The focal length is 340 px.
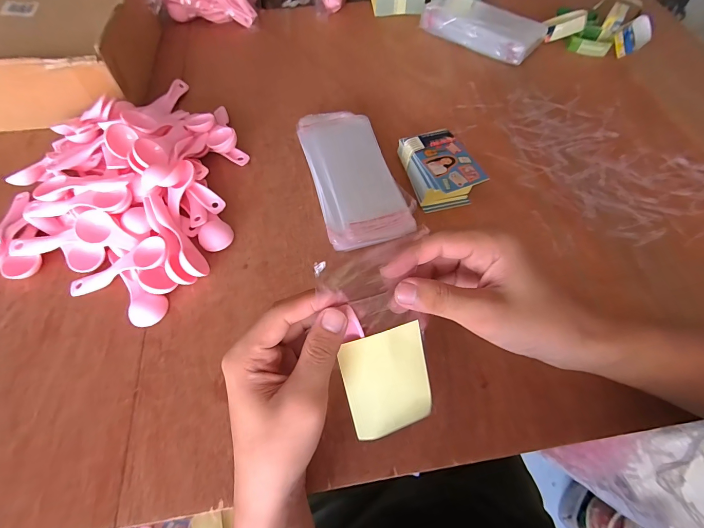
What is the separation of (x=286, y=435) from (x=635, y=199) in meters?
0.483

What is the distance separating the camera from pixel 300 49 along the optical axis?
1.912 ft

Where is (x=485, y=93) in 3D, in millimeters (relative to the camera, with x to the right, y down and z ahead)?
(205, -263, 519)

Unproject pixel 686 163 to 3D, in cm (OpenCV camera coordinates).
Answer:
(43.5, -13.1, 43.8)

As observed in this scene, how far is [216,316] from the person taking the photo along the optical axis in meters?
0.342

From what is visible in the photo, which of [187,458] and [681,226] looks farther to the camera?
[681,226]

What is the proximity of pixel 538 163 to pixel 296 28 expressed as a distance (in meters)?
0.488

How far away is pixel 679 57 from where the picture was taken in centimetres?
56.0

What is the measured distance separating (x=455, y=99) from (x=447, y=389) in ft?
1.408

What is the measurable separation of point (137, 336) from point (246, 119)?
1.069 ft

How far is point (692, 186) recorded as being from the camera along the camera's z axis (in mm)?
424

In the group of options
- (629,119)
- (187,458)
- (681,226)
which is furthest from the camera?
(629,119)

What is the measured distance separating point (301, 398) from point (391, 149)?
36.7cm

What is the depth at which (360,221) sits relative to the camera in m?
0.371

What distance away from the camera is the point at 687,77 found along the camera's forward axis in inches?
21.25

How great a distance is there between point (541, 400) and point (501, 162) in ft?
0.965

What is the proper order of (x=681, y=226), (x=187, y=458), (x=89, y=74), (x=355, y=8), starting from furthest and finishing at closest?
(x=355, y=8)
(x=89, y=74)
(x=681, y=226)
(x=187, y=458)

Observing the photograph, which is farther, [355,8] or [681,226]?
[355,8]

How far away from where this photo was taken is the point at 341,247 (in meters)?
0.364

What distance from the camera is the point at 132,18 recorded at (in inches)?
19.51

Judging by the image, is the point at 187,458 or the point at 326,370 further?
the point at 187,458

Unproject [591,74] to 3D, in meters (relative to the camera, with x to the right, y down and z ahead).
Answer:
(0.386, -0.305, 0.542)

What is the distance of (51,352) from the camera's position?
1.057ft
